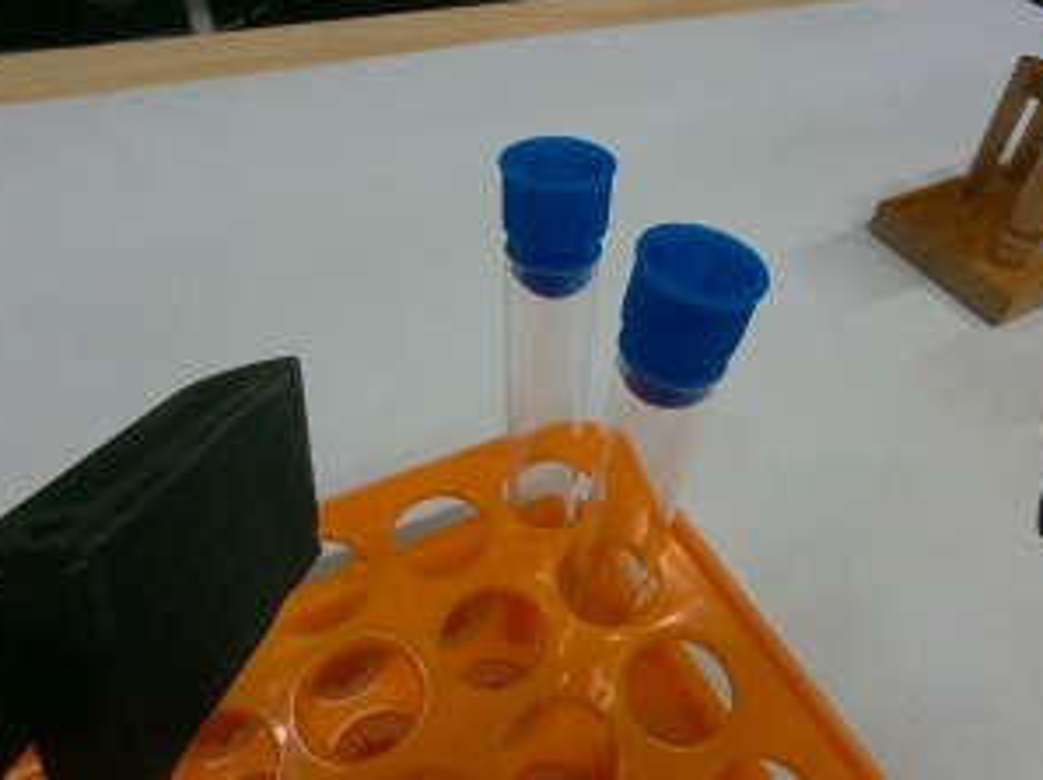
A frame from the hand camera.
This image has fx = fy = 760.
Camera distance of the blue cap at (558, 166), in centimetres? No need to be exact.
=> 11
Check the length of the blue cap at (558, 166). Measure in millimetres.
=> 23
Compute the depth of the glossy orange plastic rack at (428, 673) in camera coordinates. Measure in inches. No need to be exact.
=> 5
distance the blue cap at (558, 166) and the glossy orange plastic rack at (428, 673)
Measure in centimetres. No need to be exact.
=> 8
